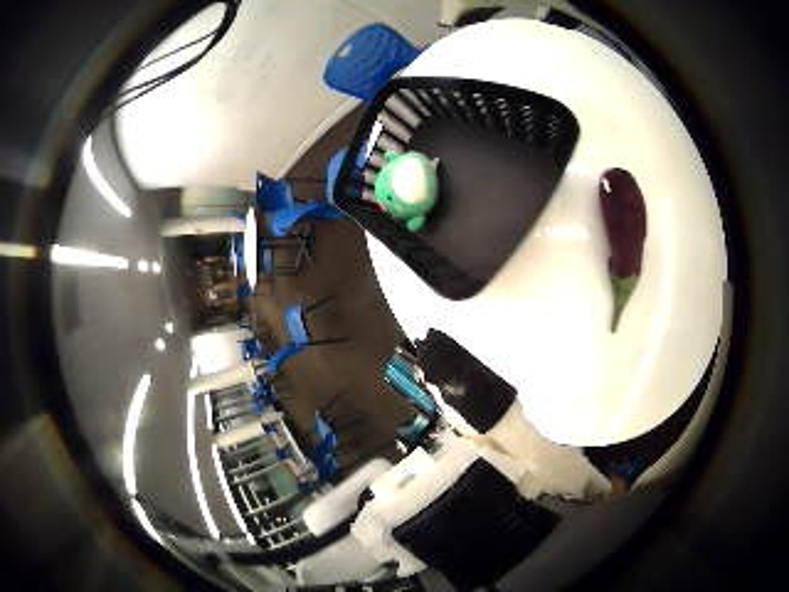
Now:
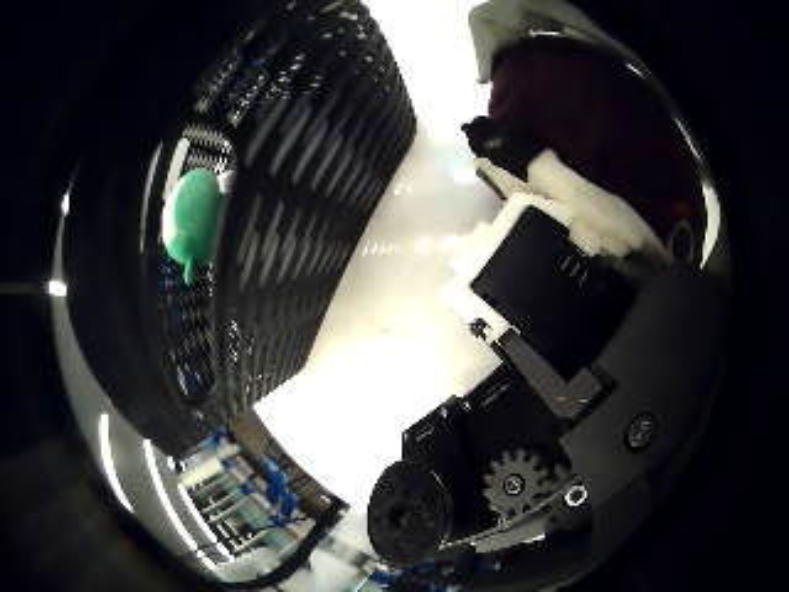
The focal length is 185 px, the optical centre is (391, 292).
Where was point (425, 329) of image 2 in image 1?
[552, 246]
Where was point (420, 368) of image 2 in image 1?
[550, 262]
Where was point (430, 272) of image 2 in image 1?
[553, 225]
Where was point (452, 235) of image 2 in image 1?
[560, 213]
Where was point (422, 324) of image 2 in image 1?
[551, 244]
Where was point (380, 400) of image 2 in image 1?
[531, 282]
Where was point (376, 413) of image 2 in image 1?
[527, 290]
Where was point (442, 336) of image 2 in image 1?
[558, 248]
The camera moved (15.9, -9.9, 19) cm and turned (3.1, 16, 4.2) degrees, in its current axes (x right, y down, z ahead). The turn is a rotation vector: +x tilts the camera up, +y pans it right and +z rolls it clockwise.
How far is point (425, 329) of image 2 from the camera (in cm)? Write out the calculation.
Match in image 1: (552, 246)
Lens distortion: too large to triangulate
Estimated depth ~ 10.9 cm
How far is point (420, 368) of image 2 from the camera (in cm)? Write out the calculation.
Match in image 1: (550, 262)
Lens distortion: too large to triangulate
Estimated depth ~ 11.3 cm
